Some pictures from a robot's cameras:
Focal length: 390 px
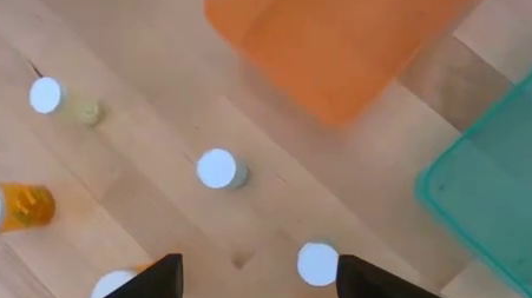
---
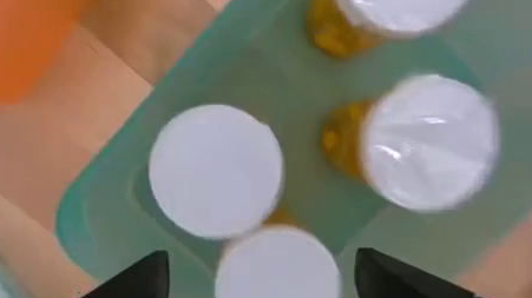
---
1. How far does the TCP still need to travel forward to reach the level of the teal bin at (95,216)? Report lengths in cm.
~9.1 centimetres
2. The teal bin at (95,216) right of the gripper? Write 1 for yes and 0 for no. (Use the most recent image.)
0
